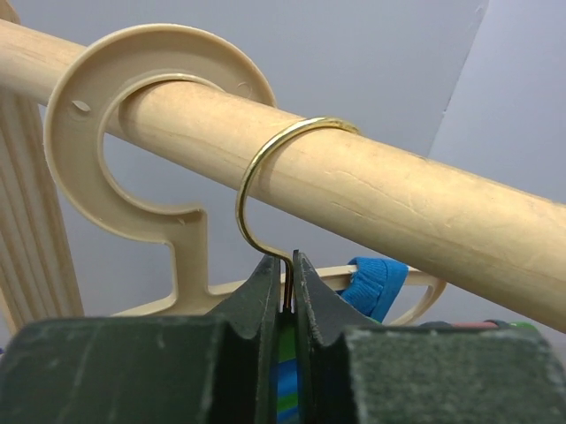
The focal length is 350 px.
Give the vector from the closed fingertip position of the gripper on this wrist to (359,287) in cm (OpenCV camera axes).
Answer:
(4.4, 2.5, 6.3)

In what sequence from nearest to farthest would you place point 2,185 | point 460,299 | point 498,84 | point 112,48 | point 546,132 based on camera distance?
point 112,48
point 2,185
point 546,132
point 498,84
point 460,299

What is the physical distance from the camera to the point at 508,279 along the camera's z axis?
0.07 m

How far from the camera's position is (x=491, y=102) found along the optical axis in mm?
380

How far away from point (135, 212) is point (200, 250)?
0.03 m

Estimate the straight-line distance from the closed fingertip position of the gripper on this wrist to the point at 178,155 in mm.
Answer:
65

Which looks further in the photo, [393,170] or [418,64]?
[418,64]

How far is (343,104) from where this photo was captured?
382mm

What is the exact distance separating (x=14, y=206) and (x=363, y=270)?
0.21m

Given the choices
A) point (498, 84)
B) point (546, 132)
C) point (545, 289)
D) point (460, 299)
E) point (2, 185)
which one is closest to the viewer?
point (545, 289)

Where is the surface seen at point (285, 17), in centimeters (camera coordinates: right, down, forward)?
(-0.4, -18.1, 31.1)

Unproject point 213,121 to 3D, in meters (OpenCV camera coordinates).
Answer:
(-0.022, -0.028, 0.100)

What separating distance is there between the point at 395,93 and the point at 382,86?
21mm

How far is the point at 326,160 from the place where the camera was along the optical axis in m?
0.09

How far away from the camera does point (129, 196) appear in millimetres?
121

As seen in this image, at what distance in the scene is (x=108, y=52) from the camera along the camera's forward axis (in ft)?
0.33

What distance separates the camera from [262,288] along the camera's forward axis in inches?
4.01

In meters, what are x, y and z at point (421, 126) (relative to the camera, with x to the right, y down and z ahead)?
(0.165, -0.114, 0.436)

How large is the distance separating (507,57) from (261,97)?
358mm

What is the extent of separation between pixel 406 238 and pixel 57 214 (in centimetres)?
23.5

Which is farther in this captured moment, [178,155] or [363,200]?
[178,155]

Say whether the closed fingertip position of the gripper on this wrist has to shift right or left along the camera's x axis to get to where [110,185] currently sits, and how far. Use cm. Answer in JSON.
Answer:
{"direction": "left", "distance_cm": 5.9}

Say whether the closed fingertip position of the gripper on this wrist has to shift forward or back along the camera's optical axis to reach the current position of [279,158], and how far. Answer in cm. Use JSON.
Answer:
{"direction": "back", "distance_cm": 5.7}

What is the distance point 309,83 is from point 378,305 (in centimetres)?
23.6

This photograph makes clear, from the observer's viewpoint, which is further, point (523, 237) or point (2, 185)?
point (2, 185)

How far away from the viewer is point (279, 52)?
32.5 centimetres

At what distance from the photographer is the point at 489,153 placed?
15.29 inches
